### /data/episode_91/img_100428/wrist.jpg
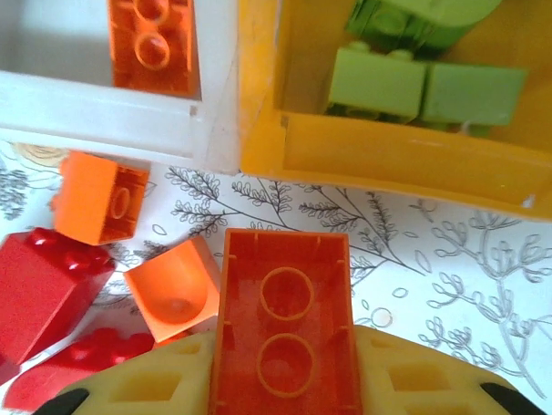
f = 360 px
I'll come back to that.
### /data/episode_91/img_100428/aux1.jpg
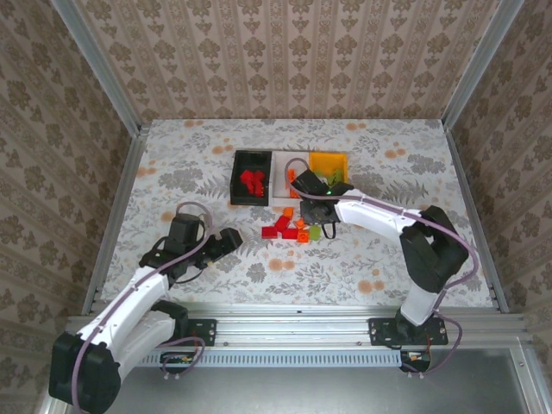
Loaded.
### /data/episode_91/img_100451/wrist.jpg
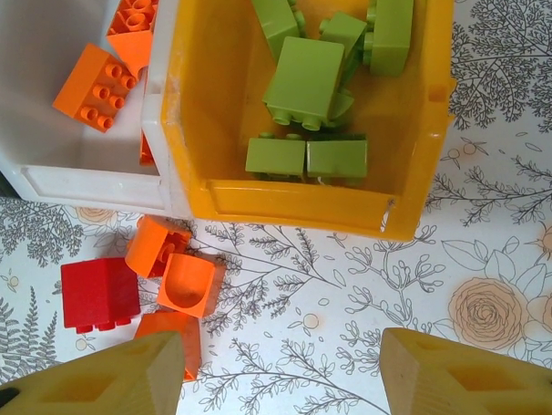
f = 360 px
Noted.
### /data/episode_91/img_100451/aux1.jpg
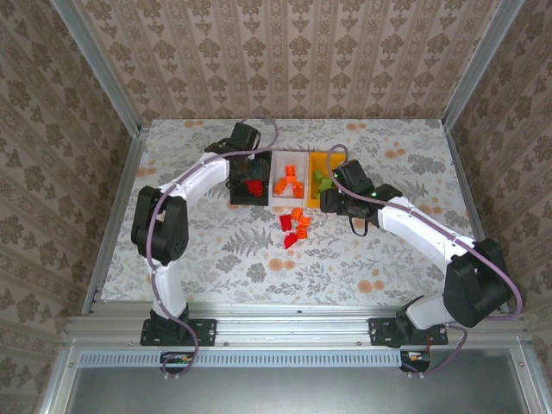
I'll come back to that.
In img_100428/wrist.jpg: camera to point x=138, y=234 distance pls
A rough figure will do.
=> Relative to the camera, point x=138, y=234 sits at a depth of 160 millimetres.
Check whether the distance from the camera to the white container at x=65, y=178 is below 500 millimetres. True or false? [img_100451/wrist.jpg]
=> True
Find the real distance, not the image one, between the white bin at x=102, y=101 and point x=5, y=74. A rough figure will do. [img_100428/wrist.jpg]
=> distance from the white bin at x=102, y=101 to point x=5, y=74 is roughly 32 millimetres
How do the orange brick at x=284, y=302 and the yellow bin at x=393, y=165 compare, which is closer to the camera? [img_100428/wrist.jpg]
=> Looking at the orange brick at x=284, y=302 and the yellow bin at x=393, y=165, what sits nearer the lens is the orange brick.
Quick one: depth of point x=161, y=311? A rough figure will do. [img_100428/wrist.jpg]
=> The distance between the camera and point x=161, y=311 comes out to 143 millimetres.
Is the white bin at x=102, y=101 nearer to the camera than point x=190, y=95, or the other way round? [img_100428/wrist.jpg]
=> The nearer to the camera, of point x=190, y=95 and the white bin at x=102, y=101, is the white bin at x=102, y=101.
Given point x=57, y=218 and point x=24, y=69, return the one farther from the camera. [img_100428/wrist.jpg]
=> Depth comparison of point x=57, y=218 and point x=24, y=69: the farther is point x=24, y=69.
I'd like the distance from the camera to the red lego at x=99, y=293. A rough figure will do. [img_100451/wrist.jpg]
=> From the lens, the red lego at x=99, y=293 is about 209 millimetres away.
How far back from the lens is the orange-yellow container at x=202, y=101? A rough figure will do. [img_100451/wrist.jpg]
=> The camera depth at the orange-yellow container at x=202, y=101 is 178 millimetres.
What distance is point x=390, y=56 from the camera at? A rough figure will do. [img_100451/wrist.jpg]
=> The camera sees point x=390, y=56 at a depth of 195 millimetres.
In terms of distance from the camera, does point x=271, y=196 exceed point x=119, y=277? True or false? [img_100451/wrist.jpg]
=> False
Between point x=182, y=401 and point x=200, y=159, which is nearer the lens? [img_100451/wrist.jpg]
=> Of point x=200, y=159 and point x=182, y=401, nearest the camera position is point x=200, y=159.
